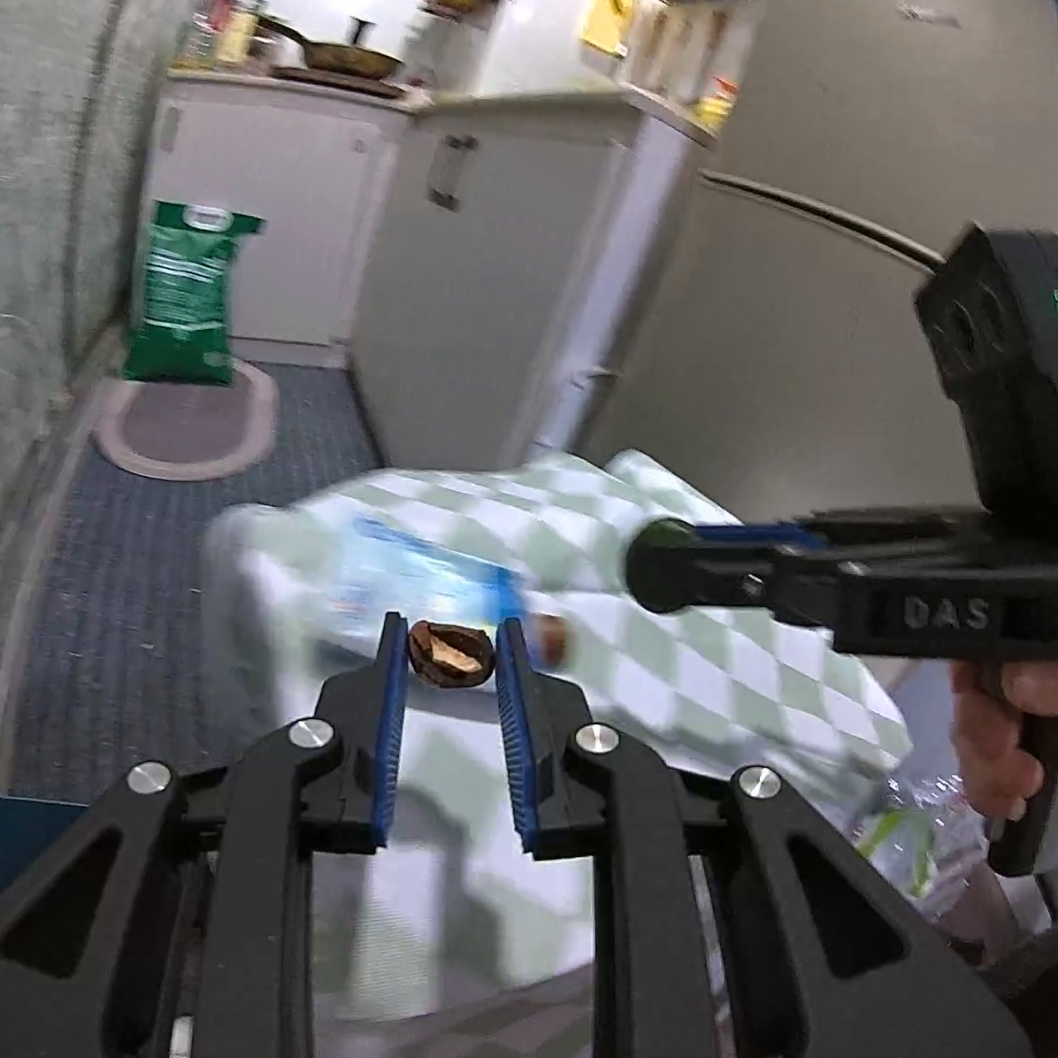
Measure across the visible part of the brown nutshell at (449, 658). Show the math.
True span ≈ 1.5 cm
Endpoints: (445, 688), (455, 624)
Span in the image = √((455 − 445)² + (688 − 624)²) = 65 px
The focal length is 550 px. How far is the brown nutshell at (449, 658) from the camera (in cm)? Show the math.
Distance from the camera = focal length × true span / span in the image = 550 × 1.5 / 65 = 12.7 cm
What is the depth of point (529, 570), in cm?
22.9
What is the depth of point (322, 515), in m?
0.215
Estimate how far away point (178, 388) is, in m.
1.112
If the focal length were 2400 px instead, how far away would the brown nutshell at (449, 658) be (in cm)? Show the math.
Distance from the camera = focal length × true span / span in the image = 2400 × 1.5 / 65 = 55.4 cm
